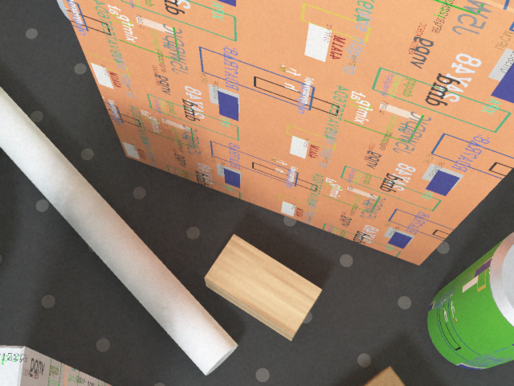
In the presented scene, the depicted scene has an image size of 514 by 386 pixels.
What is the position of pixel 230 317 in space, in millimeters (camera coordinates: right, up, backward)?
(-16, -74, -471)

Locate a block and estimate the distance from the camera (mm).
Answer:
[262, 287], 451 mm

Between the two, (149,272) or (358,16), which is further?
(149,272)

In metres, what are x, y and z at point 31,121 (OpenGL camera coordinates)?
(-0.140, 0.044, -0.490)

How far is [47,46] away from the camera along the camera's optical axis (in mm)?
525

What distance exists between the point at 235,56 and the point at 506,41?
0.372 feet

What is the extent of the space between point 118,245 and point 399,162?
0.608 ft

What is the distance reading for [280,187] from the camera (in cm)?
44.3

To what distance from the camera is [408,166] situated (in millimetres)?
349

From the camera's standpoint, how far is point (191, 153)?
0.447 meters

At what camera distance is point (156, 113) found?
0.408m

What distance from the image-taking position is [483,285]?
357 millimetres

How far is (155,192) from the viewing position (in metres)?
0.495

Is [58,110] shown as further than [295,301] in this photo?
Yes

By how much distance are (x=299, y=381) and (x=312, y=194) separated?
113 mm

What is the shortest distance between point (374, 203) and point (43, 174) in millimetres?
199

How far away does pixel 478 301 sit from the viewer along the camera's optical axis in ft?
1.204

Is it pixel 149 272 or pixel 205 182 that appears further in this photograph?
pixel 205 182
